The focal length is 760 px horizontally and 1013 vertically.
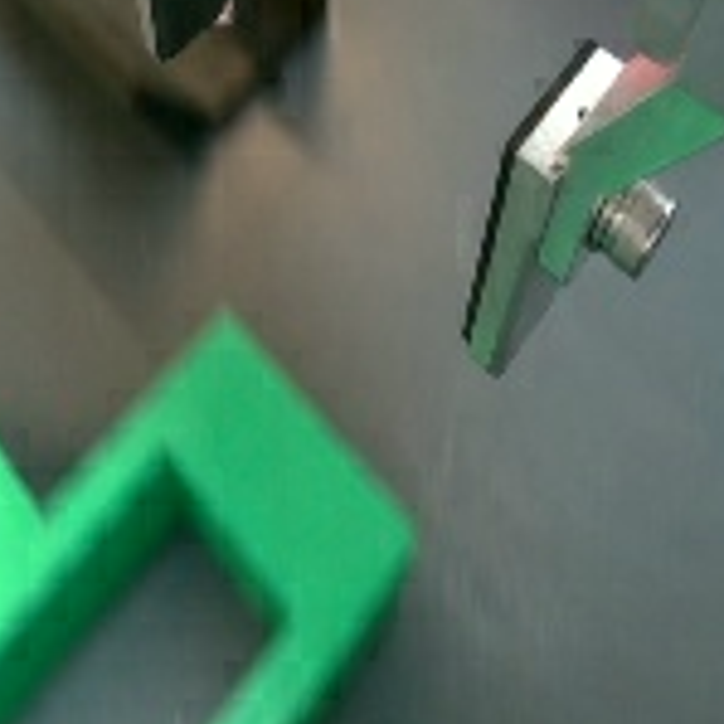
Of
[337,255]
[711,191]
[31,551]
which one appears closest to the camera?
[31,551]

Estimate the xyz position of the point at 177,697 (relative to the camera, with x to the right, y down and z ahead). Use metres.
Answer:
(-0.044, 0.059, 0.178)

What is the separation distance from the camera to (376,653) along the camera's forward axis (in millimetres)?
186

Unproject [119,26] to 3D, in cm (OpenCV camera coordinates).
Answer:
(-8.4, -8.7, 25.0)

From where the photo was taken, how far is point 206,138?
243 mm

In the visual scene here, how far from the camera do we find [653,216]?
0.385 feet

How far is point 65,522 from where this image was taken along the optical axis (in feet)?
0.525

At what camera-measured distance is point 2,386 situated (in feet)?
0.667

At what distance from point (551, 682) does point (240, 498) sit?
0.082 metres

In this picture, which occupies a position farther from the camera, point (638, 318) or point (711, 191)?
point (711, 191)

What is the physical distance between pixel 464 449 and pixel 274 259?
7.0 cm

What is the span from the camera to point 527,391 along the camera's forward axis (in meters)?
0.217

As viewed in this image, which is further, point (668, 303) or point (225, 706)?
point (668, 303)

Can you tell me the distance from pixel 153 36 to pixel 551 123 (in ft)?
0.317

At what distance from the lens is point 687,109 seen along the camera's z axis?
9.7 centimetres

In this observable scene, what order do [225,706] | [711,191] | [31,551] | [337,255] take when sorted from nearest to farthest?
[31,551], [225,706], [337,255], [711,191]

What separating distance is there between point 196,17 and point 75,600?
0.105 meters

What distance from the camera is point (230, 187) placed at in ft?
0.775

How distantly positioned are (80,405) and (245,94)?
0.317 ft

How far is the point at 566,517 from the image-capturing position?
0.204 metres

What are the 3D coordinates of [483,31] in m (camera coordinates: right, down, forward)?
(0.043, -0.089, 0.272)

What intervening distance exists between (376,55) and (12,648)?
0.602 feet
